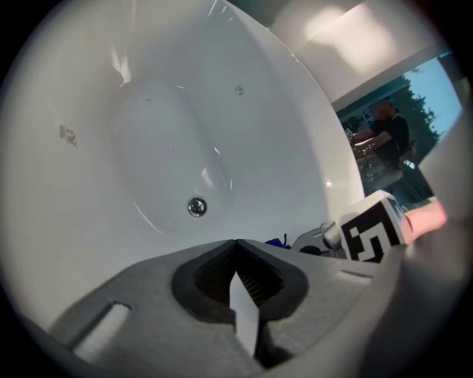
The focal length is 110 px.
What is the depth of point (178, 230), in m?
0.351
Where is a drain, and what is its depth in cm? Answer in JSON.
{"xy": [195, 207], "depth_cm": 37.4}
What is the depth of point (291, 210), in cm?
31.9
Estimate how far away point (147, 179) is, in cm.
32.3
